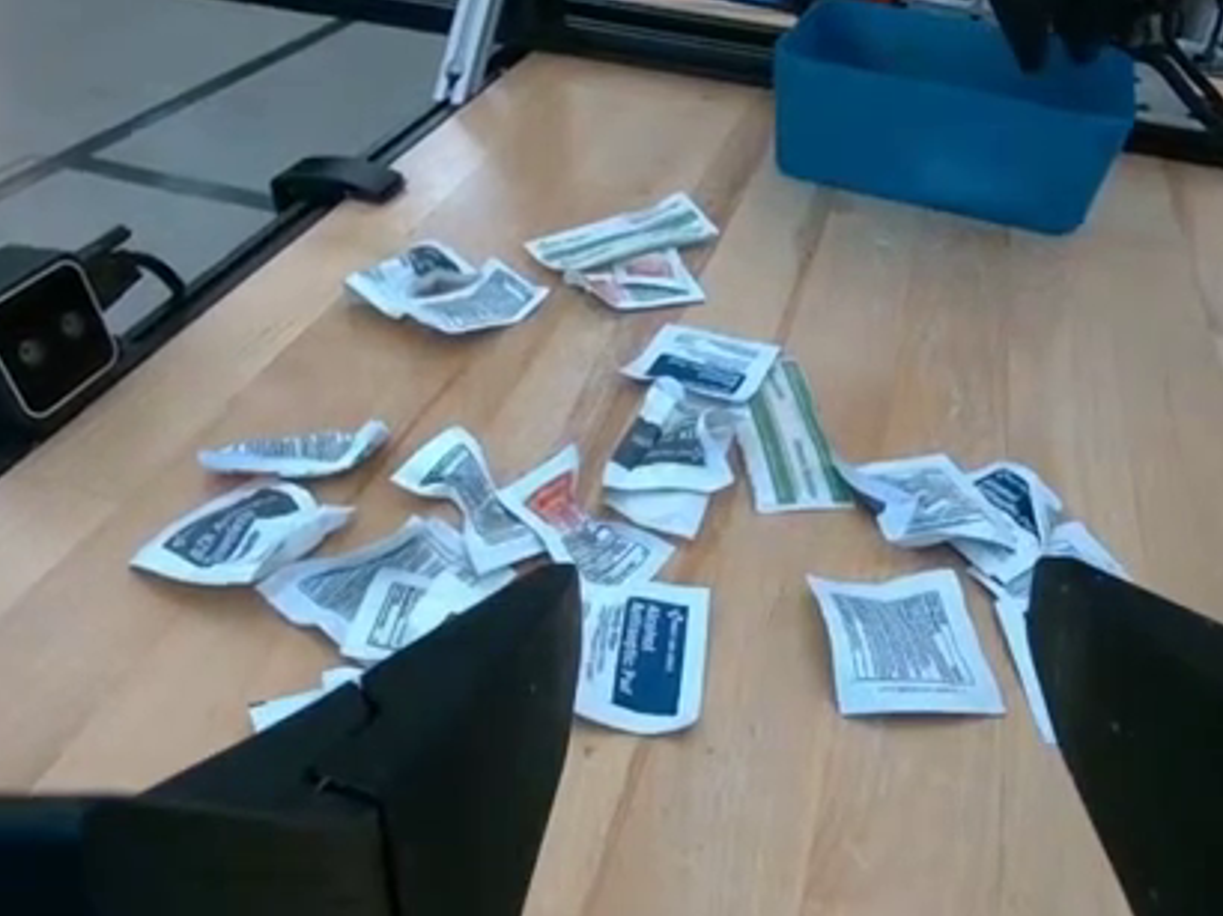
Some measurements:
I need the width of the blue plastic bin located at (920, 123).
A) 1.9 centimeters B) 8.4 centimeters C) 17.5 centimeters D) 4.0 centimeters
Answer:
C)
Where along the depth axis is the white packet located at (905, 651), counting from the camera?
A) 27.9 centimeters B) 56.1 centimeters C) 112.7 centimeters D) 13.9 centimeters
Answer:
A)
Could you estimate how far the blue plastic bin located at (920, 123) is from the camera?
A) 193.1 centimeters B) 97.3 centimeters C) 49.1 centimeters
Answer:
C)
